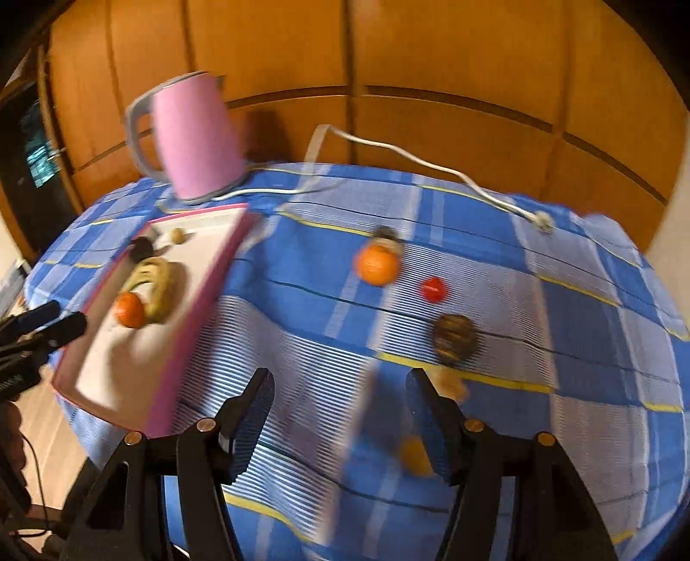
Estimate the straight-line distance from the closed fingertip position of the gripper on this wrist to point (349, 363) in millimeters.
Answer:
79

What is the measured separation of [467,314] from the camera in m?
0.23

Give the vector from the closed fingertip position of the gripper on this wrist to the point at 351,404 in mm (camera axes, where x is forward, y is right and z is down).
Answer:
(53, 7, 39)

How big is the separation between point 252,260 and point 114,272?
0.712 ft

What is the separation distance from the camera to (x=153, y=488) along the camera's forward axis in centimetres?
4.9

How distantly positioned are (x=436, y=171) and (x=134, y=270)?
0.53m

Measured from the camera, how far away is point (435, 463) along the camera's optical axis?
0.07m

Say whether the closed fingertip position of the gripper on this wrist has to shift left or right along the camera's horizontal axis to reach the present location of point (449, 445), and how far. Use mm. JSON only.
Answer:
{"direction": "right", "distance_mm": 32}

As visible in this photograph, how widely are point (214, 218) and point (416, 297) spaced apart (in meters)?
0.29

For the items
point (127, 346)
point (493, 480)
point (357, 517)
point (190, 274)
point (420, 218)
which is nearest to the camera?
point (493, 480)

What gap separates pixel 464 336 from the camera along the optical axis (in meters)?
0.19

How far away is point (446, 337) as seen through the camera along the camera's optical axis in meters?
0.19

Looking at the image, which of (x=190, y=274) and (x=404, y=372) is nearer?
(x=404, y=372)

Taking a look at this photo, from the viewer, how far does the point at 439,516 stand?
0.12 meters

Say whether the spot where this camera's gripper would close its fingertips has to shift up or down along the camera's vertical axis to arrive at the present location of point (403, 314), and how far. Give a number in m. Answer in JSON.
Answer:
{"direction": "up", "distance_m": 0.024}

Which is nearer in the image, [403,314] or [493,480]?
[493,480]

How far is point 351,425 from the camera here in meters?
0.17

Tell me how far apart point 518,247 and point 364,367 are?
0.27m

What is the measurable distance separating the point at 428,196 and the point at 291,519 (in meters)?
0.42

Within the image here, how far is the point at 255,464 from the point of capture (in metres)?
0.13

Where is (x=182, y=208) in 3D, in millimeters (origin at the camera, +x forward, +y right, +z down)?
(412, -294, -173)

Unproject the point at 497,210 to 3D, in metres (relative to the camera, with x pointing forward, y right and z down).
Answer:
(0.354, 0.254, -0.145)

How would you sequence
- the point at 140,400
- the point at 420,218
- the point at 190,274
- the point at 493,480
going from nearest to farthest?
the point at 493,480 < the point at 140,400 < the point at 190,274 < the point at 420,218

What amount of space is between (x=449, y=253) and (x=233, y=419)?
288 millimetres

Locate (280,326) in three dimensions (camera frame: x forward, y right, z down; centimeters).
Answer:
(22.9, -5.2, 2.3)

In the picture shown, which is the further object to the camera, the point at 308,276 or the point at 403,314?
the point at 308,276

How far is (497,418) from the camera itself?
16.5 centimetres
